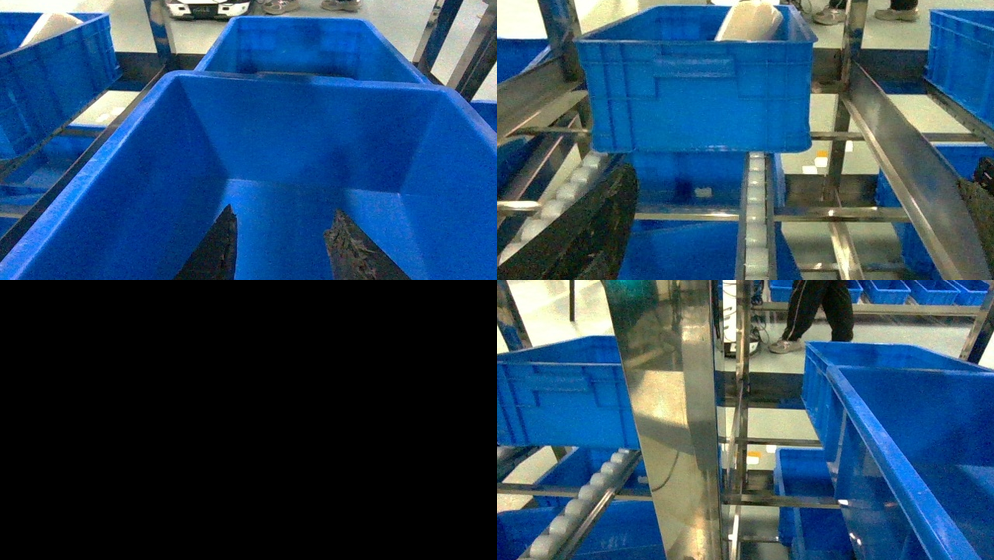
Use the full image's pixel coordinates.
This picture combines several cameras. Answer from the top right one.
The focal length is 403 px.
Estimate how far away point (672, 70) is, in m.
0.522
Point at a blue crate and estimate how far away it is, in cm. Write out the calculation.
Pixel: (695, 78)
Edge pixels: (586, 78), (810, 78)
Size in pixels = 810 - 586 = 224 px
Physical size ≈ 29.8 cm
Depth = focal length · physical size / size in pixels = 403 · 29.8 / 224 = 53.6 cm
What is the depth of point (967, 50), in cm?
75.0
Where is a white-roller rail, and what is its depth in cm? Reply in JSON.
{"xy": [756, 236], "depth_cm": 43.3}
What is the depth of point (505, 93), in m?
0.665
